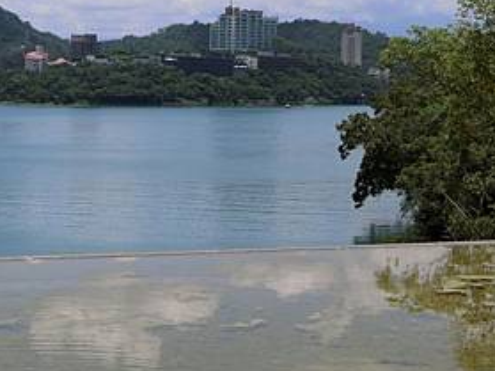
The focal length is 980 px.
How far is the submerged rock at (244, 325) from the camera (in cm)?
544.5
